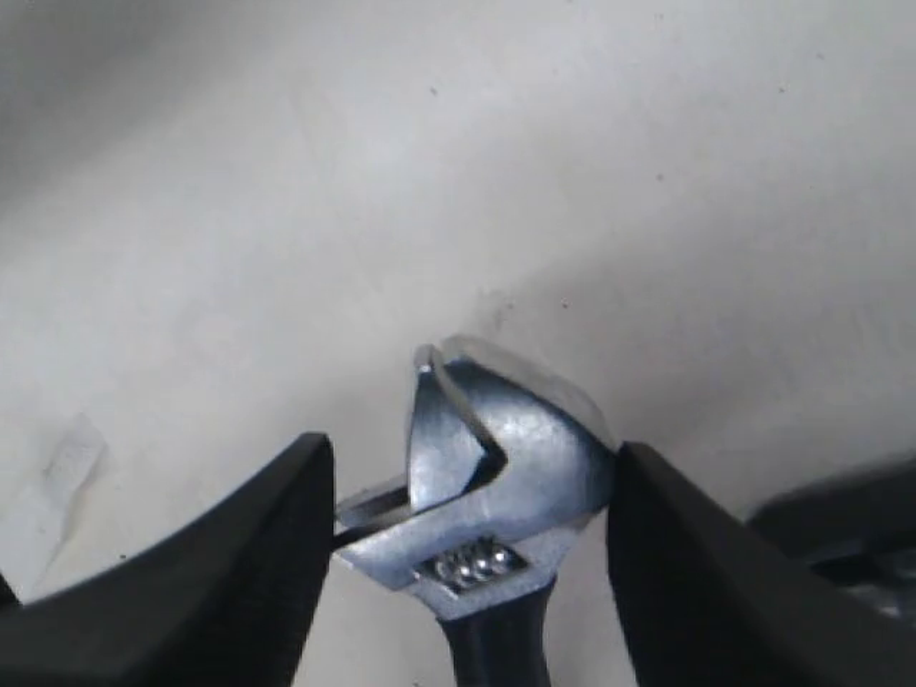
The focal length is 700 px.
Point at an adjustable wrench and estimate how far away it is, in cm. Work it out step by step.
Location: (468, 533)
Edges: (436, 616), (520, 359)
Size in pixels = √((520 − 436)² + (616 − 359)²) = 270 px
Actual size ≈ 4.9 cm
Depth = focal length × actual size ÷ size in pixels = 700 × 4.9 ÷ 270 = 12.7 cm
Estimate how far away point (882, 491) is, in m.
0.160
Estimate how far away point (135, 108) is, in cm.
17.2
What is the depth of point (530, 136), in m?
0.162
